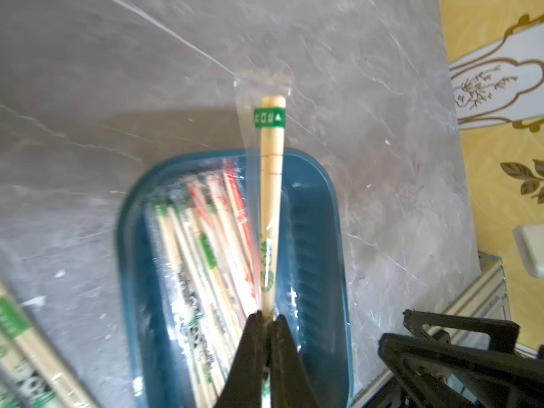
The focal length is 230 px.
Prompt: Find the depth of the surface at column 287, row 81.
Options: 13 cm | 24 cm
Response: 24 cm

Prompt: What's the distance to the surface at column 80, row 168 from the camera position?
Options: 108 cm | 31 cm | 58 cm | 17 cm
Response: 17 cm

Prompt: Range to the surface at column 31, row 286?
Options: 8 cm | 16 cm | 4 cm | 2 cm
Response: 16 cm

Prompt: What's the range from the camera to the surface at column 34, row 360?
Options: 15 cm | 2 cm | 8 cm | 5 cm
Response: 15 cm

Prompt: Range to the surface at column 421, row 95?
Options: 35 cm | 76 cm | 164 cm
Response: 35 cm

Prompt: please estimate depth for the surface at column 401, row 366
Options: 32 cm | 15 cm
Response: 15 cm

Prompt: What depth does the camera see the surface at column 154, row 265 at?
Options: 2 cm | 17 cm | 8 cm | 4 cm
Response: 17 cm

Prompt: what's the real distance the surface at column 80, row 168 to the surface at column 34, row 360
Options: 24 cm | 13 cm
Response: 13 cm

